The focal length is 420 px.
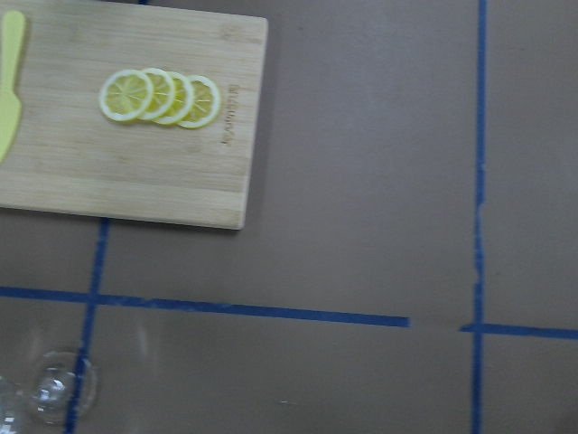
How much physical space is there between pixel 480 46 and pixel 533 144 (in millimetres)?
132

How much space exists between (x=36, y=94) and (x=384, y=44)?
0.391 metres

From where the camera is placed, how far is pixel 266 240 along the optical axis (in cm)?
44.1

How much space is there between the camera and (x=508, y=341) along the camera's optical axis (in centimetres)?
43.2

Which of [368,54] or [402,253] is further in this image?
[368,54]

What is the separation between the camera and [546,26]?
50.6cm

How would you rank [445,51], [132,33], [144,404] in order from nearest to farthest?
[144,404] → [132,33] → [445,51]

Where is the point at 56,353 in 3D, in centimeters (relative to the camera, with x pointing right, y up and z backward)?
(-23.1, -13.7, -41.1)

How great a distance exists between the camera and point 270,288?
0.432m

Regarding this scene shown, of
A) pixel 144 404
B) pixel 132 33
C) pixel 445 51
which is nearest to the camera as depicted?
pixel 144 404

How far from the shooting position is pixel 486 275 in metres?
0.444

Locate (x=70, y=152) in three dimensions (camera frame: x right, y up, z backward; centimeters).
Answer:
(-22.8, 6.6, -43.4)

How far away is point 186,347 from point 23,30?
38.7 cm

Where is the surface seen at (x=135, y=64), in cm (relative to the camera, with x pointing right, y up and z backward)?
(-16.8, 16.5, -45.6)

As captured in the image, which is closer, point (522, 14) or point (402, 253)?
point (402, 253)

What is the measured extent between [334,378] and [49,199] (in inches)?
13.40

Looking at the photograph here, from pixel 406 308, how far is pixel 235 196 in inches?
8.39

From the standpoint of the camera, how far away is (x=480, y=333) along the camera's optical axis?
43.2 cm

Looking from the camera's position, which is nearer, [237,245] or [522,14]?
[237,245]

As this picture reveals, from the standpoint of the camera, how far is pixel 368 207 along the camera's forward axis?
453 mm

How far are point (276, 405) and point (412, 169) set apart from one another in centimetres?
28.5

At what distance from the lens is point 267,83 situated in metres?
0.475

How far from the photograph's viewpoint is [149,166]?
1.429ft
